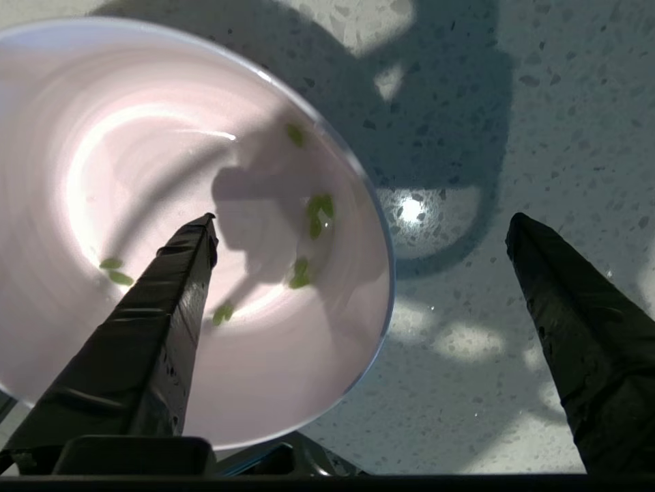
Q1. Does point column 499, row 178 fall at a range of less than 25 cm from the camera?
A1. Yes

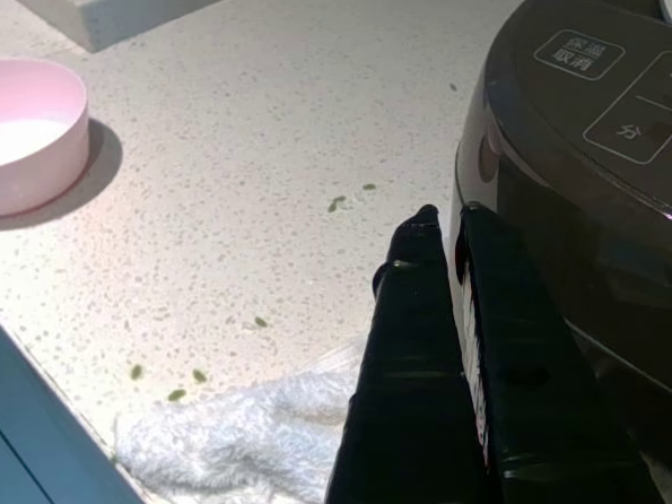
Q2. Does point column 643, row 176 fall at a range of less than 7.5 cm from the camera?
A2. No

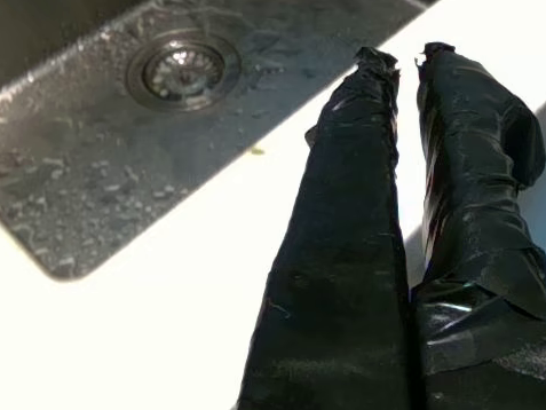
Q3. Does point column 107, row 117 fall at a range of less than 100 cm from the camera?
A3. Yes

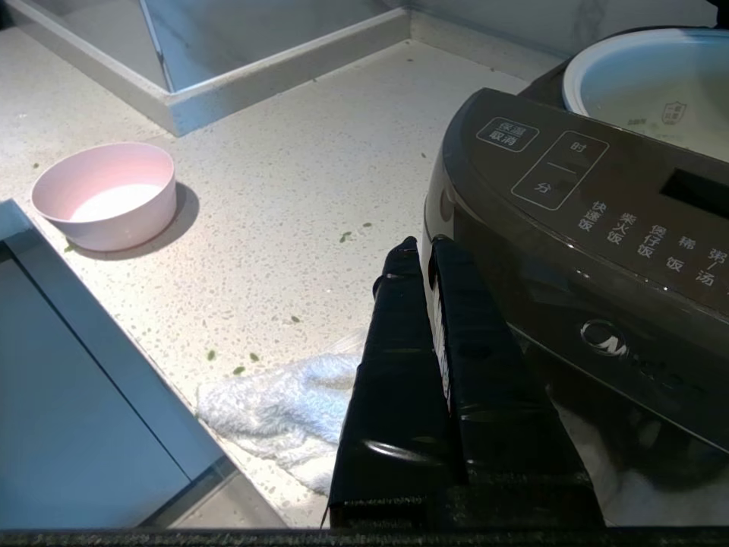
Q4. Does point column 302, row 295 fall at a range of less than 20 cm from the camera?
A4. No

